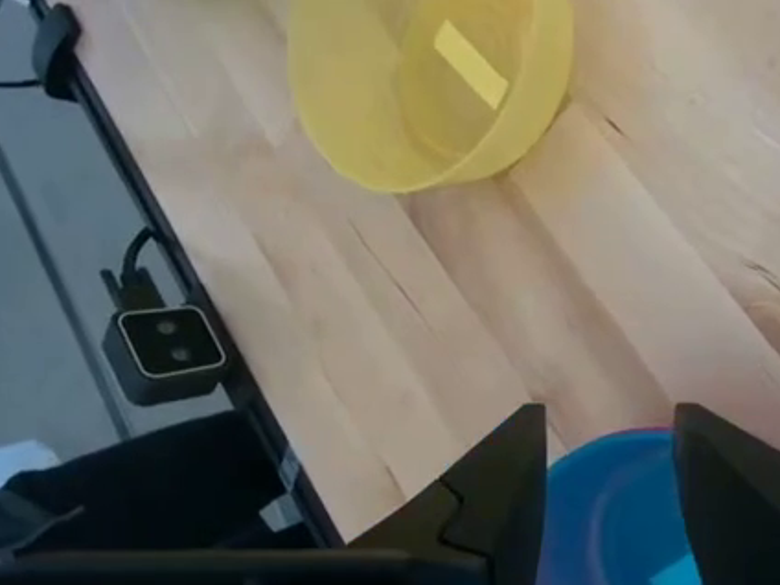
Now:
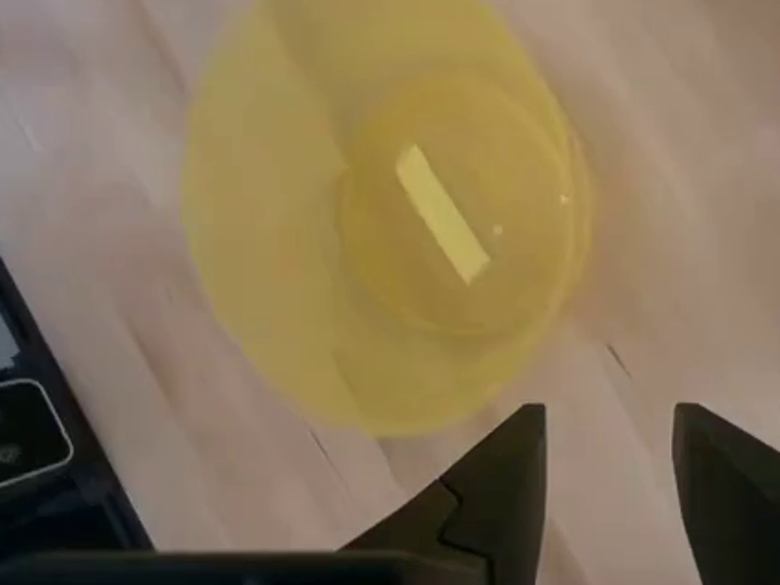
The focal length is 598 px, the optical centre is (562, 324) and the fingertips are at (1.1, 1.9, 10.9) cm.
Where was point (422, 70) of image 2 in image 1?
out of view
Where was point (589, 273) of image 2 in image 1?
[580, 63]
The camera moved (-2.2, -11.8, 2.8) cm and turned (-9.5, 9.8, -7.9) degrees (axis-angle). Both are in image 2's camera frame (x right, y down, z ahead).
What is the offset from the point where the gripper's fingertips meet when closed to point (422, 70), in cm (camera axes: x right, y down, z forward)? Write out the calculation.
Match in image 1: out of view, so can't triangulate
Depth ≈ 18.3 cm
Right of the camera = (x − centre x) × depth / focal length = (422 − 562) × 18.3 / 598 = -4.3 cm
Down from the camera = (y − centre y) × depth / focal length = (70 − 324) × 18.3 / 598 = -7.8 cm
Offset = (right, down, depth) − fingertips = (-4.3, -7.8, 18.3) − (1.1, 1.9, 10.9) = (-5.4, -9.7, 7.4) cm
If I closed now, would that point be between the fingertips? no
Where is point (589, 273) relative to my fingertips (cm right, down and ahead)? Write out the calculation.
Match in image 1: (580, 63)
Lens distortion: small
With the camera's turn undone = (580, 63) rotated by (9.5, -9.8, 7.9) degrees = (521, -69)
Disparity in y = -69 − 273 = -342 px
Pixels from centre = -69 − 324 = -393 px
Depth = (focal length × move down − pixels from centre × move ahead) / disparity = (598 × (-11.8) − (-393) × 2.8) / (-342) = (-7056.4 − (-1100.4)) / (-342) = -5956 / (-342) = 17.4 cm
Right of the camera = (x − centre x) × depth / focal length = (589 − 562) × 17.4 / 598 = 0.8 cm
Down from the camera = (y − centre y) × depth / focal length = (273 − 324) × 17.4 / 598 = -1.5 cm
Offset = (right, down, depth) − fingertips = (0.8, -1.5, 17.4) − (1.1, 1.9, 10.9) = (-0.3, -3.4, 6.5) cm
If I closed now, would that point be between the fingertips? no
